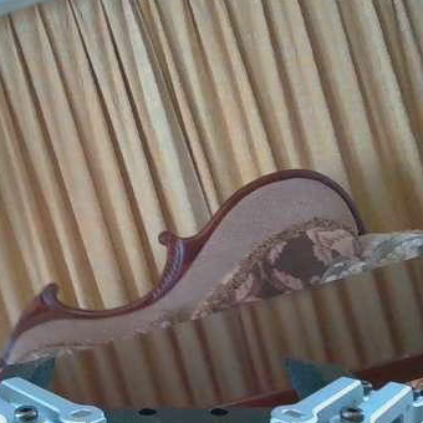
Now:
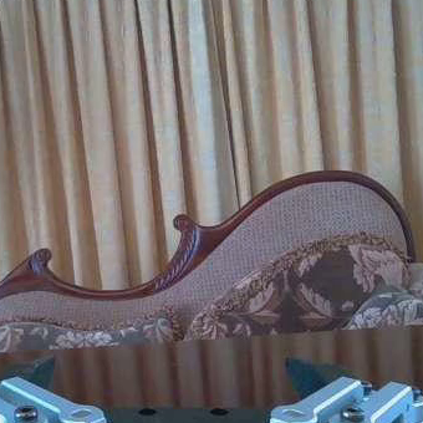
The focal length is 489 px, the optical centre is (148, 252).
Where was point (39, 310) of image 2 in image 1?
[59, 336]
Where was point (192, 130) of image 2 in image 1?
[157, 156]
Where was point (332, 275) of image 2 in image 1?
[298, 257]
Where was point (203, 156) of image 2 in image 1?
[171, 177]
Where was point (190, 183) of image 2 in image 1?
[165, 202]
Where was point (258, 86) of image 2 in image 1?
[206, 109]
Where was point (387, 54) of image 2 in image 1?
[309, 63]
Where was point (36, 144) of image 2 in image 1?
[23, 194]
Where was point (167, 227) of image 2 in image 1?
[152, 244]
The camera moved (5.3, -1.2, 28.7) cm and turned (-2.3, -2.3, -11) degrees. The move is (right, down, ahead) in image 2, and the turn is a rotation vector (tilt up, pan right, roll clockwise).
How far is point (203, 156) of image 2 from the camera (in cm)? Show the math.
Match in image 1: (171, 177)
Lens distortion: small
With the camera's turn undone = (171, 177) rotated by (2.3, 2.3, 11) degrees = (207, 164)
Shift in y = 164 - 156 = 8 px, too small to triangulate
Estimated depth ≈ 225.8 cm
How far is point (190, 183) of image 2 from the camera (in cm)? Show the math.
Match in image 1: (165, 202)
Lens distortion: small
With the camera's turn undone = (165, 202) rotated by (2.3, 2.3, 11) degrees = (196, 188)
Shift in x = 196 - 190 = 6 px, too small to triangulate
Estimated depth ≈ 229.6 cm
